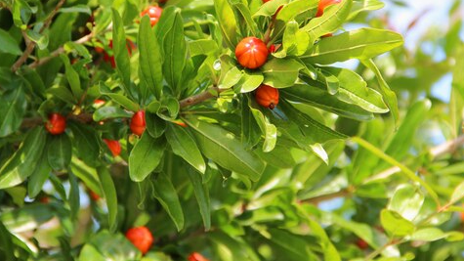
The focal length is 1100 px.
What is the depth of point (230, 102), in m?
0.568
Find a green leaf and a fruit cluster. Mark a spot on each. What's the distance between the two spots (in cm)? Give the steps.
Green leaf: pixel (353, 46), depth ~ 55.3 cm
Fruit cluster: pixel (259, 47), depth ~ 55.8 cm
Offset across the image ~ 4.7 cm
Depth offset = 55.8 - 55.3 = 0.5 cm
Distance = sqrt(offset across the image**2 + depth offset**2) = sqrt(4.7**2 + 0.5**2) = 4.7 cm
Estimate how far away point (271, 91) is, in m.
0.562
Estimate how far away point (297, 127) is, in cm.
58.1
